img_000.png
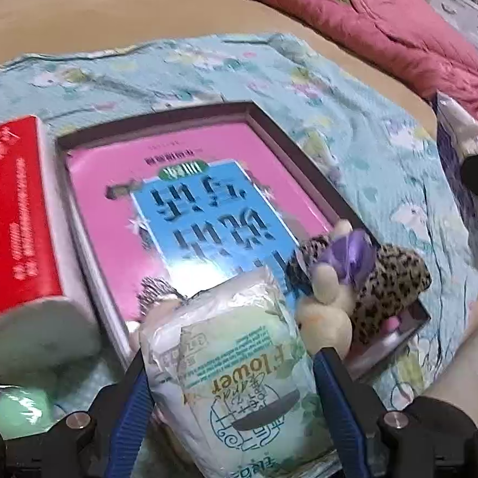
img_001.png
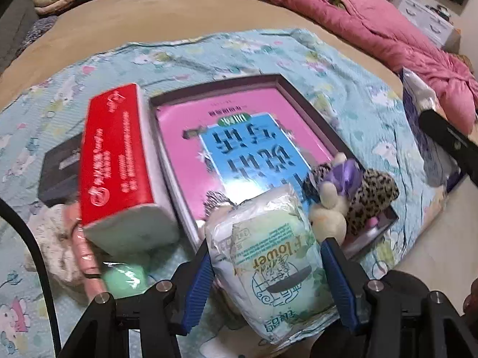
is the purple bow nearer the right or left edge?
right
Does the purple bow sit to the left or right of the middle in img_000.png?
right
